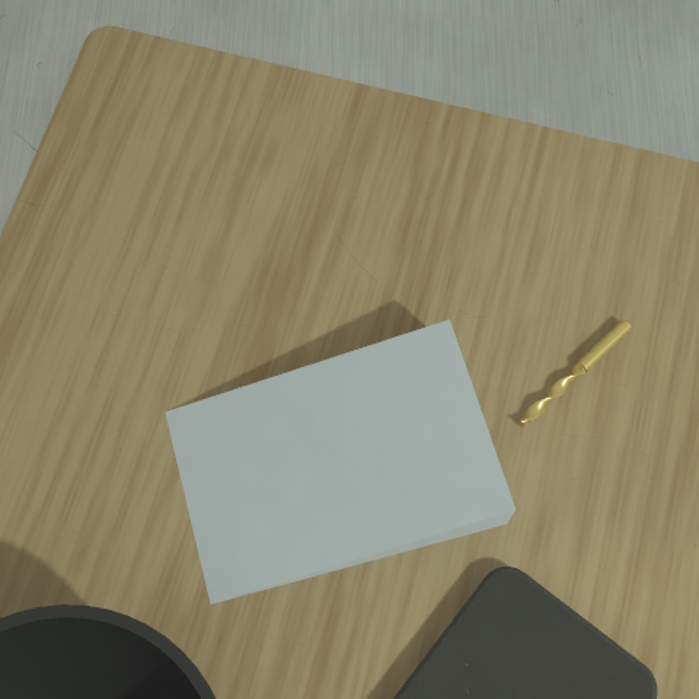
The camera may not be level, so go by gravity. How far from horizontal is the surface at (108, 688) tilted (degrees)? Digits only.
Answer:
52
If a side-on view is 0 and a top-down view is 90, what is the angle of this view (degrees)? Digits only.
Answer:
68
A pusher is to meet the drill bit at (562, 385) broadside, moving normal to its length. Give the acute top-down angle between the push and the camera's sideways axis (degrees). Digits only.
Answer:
42
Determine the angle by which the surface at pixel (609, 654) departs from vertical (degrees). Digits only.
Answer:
89
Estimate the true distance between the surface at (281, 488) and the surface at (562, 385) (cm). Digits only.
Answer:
11
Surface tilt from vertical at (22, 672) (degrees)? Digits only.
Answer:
32
